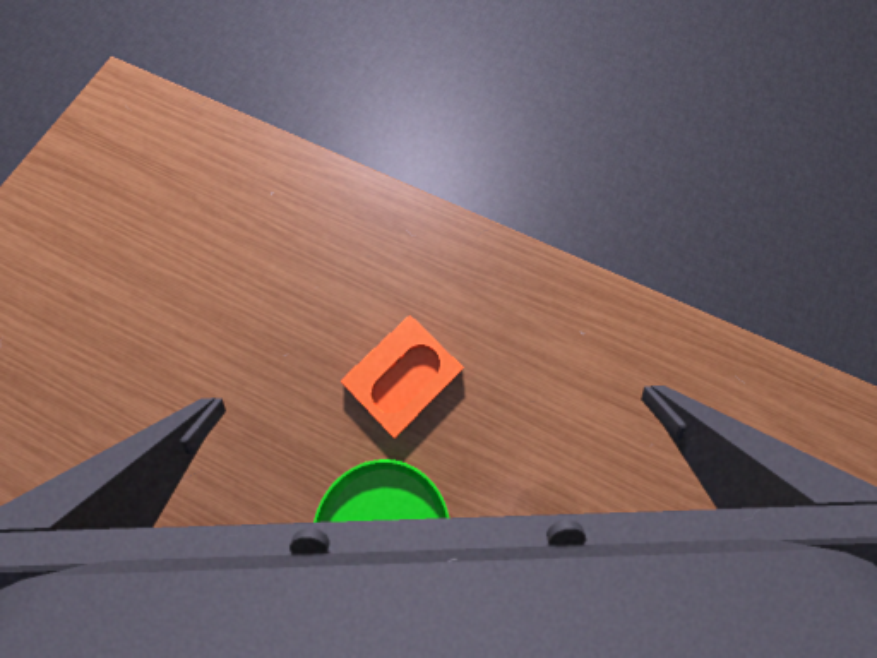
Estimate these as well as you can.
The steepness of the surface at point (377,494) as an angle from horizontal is 0 deg.
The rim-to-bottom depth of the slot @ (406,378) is 12mm.
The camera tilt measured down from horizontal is 77 deg.
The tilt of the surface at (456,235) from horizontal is 0 deg.
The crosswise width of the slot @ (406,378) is 37mm.
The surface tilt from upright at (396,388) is 90 deg.
